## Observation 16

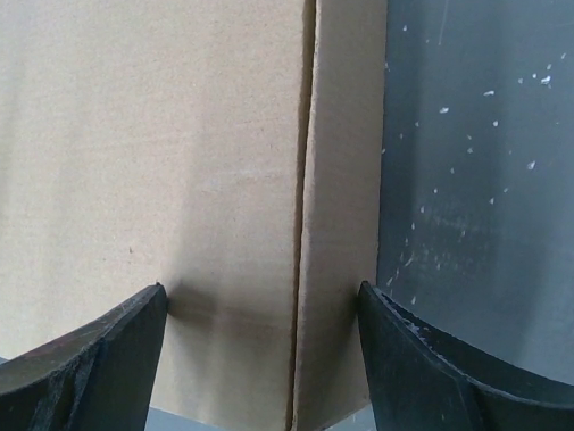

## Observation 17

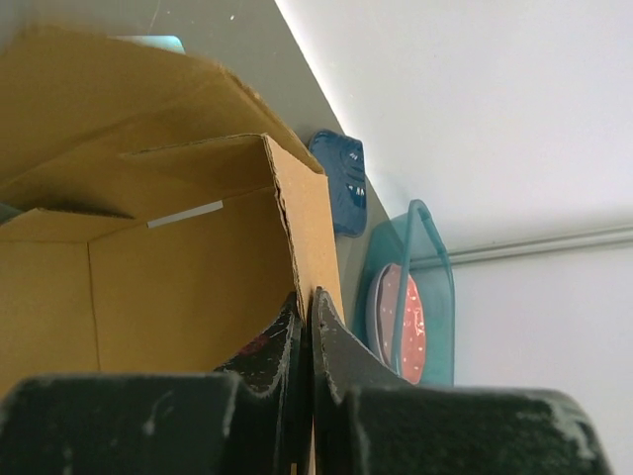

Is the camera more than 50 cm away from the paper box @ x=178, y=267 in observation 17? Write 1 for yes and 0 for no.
0
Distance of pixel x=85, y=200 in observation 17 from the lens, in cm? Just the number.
21.1
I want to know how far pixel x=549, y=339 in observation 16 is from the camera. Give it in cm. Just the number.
14.6
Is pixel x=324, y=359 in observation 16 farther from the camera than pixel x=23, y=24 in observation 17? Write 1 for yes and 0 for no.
0
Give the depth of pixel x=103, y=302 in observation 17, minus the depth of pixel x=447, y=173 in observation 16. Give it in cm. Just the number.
8.1
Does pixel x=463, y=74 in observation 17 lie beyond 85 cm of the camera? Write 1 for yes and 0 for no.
0
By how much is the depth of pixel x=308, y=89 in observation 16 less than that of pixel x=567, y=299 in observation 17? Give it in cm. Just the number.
52.8
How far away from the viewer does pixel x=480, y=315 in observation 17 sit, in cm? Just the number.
71.5
